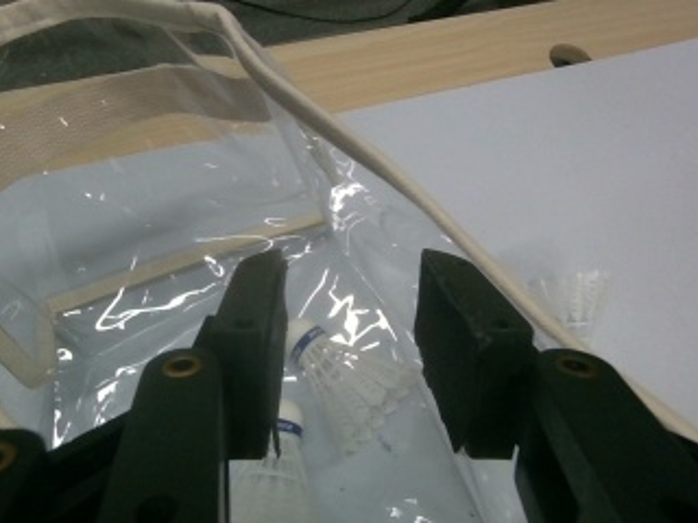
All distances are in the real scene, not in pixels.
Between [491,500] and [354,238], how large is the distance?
0.187m

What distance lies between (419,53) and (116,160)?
0.302 m

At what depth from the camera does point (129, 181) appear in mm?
321

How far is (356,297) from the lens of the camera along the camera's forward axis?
324mm

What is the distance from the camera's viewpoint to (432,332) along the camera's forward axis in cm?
9.4

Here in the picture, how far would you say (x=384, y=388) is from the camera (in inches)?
11.89

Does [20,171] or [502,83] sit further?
[502,83]

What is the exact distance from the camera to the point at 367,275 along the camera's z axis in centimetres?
33.4

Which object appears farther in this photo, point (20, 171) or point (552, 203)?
point (552, 203)

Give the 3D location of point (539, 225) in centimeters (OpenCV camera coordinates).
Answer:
(14.8, -2.8, 38.5)

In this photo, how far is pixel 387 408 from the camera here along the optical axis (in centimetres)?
29.7

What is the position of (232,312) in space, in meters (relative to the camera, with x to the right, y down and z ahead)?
(-0.020, 0.009, 0.079)

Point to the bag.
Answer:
(62, 164)

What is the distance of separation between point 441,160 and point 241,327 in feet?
1.115

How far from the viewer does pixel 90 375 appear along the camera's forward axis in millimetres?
266

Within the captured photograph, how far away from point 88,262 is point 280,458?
173 millimetres

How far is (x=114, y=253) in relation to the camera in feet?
0.975

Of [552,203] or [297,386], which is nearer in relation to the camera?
[297,386]
